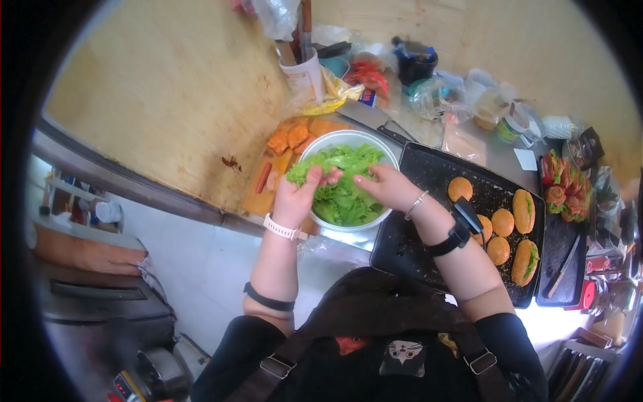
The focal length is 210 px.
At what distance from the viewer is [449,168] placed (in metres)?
0.578

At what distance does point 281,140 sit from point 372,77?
38.2 centimetres

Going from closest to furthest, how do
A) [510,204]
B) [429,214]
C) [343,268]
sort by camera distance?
[429,214]
[510,204]
[343,268]

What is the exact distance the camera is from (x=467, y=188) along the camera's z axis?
0.518 metres

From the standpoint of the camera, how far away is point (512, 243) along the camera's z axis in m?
0.498

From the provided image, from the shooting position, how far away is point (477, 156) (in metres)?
0.570

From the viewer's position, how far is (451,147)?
1.879ft

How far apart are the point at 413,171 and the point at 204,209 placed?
0.617m

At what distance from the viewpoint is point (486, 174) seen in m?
0.557

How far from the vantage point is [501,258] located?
45.8 centimetres

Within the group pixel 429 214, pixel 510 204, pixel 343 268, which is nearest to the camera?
pixel 429 214

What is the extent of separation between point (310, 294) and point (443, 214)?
1.191 m

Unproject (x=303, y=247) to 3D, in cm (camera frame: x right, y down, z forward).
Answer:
(-24.3, 24.0, 132.0)

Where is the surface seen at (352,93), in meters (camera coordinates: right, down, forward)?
(0.045, -0.422, 0.658)

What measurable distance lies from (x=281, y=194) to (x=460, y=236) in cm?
28.1

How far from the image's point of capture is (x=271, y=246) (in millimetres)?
316

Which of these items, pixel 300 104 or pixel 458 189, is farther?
pixel 300 104

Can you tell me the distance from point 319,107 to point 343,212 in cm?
40.5

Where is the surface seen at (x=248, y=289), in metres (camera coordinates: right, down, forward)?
(-0.167, 0.144, 0.330)

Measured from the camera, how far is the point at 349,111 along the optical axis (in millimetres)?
865

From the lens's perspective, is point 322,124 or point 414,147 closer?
point 414,147

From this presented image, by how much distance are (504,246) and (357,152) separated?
50.7cm
